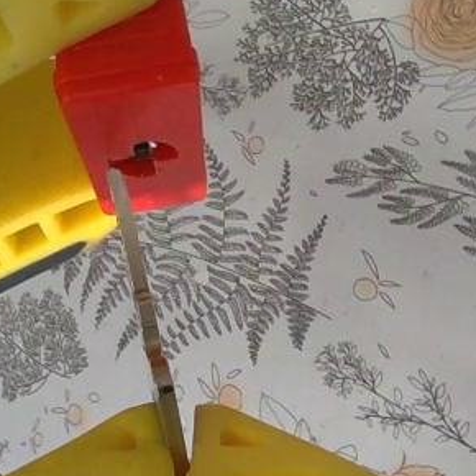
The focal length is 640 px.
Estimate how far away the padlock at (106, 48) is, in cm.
9.0
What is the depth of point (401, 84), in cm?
23.0
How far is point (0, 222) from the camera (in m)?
0.120
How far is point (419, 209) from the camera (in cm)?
21.7
